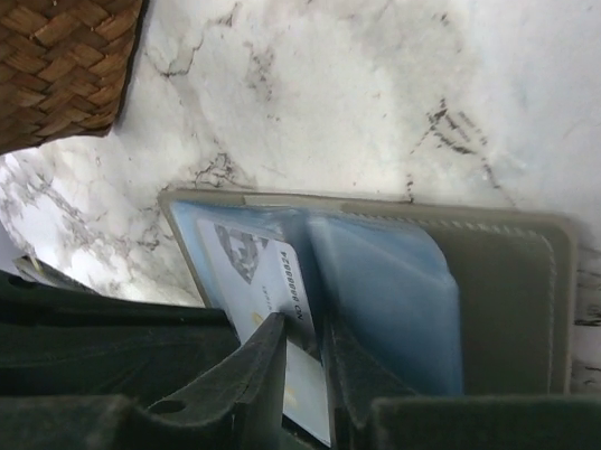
Q1. Estimate the straight-line distance from the gripper tips to the whitish credit card.
A1. 1.0in

Q2. How far away from the fingertips is the woven tray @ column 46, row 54?
A2. 4.7in

Q3. Say whether the arm needs to shift left or right to align with the grey card holder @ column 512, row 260.
A3. right

